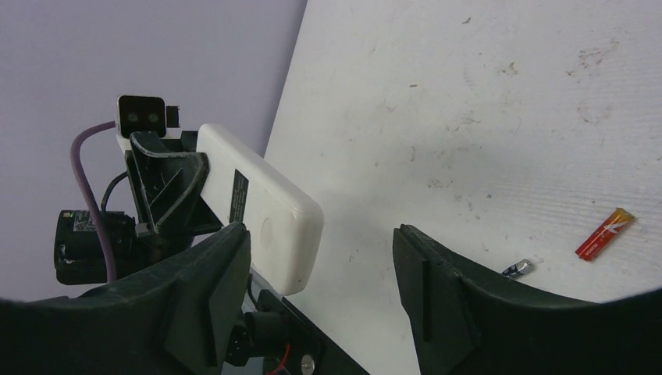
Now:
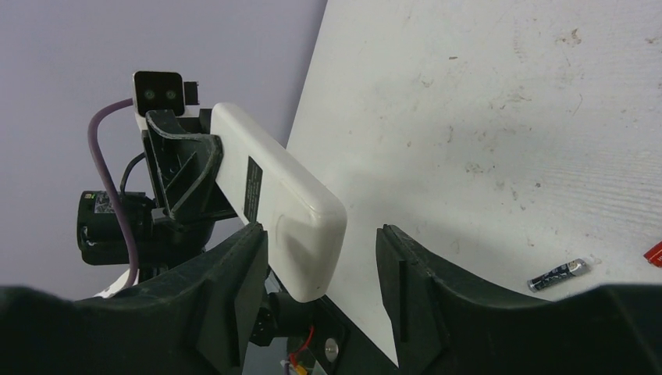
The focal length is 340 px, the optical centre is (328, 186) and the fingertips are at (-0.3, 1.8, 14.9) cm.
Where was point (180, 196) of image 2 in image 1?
[165, 210]
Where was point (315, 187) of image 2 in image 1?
[298, 194]
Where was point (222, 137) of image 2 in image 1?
[209, 154]
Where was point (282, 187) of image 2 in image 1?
[267, 194]
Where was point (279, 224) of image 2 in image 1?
[263, 227]
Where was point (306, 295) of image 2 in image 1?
[288, 288]
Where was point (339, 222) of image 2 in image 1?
[320, 222]
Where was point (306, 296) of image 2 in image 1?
[288, 289]
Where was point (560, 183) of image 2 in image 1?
[507, 194]
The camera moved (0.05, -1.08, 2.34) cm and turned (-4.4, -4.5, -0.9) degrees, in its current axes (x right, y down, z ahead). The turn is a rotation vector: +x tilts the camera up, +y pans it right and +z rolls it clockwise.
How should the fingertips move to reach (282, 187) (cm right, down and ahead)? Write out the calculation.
In image 1: (267, 194)
Lens distortion: small
Corrected for the turn = (267, 194) rotated by (4.4, 4.5, 0.9) degrees = (294, 167)
Shift in y = 167 - 187 = -20 px
Pixels from centre = 167 - 186 = -19 px
Depth = (focal length * move down - pixels from centre * move ahead) / shift = (340 * (-1.08) - (-19) * 2.34) / (-20) = (-367.2 - (-44.46)) / (-20) = -322.74 / (-20) = 16.1 cm
Right of the camera = (x - centre x) * depth / focal length = (282 - 328) * 16.1 / 340 = -2.2 cm
Down from the camera = (y - centre y) * depth / focal length = (187 - 186) * 16.1 / 340 = 0.0 cm
Offset = (right, down, depth) - fingertips = (-2.2, 0.0, 16.1) - (-0.3, 1.8, 14.9) = (-1.9, -1.8, 1.2) cm
Between the fingers? no
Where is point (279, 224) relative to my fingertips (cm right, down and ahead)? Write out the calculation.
In image 1: (263, 227)
Lens distortion: small
Corrected for the turn = (263, 227) rotated by (4.4, 4.5, 0.9) degrees = (290, 200)
Shift in y = 200 - 224 = -24 px
Pixels from centre = 200 - 186 = 14 px
Depth = (focal length * move down - pixels from centre * move ahead) / shift = (340 * (-1.08) - 14 * 2.34) / (-24) = (-367.2 - 32.76) / (-24) = -399.96 / (-24) = 16.7 cm
Right of the camera = (x - centre x) * depth / focal length = (279 - 328) * 16.7 / 340 = -2.4 cm
Down from the camera = (y - centre y) * depth / focal length = (224 - 186) * 16.7 / 340 = 1.9 cm
Offset = (right, down, depth) - fingertips = (-2.4, 1.9, 16.7) - (-0.3, 1.8, 14.9) = (-2.1, 0.1, 1.8) cm
Between the fingers? maybe
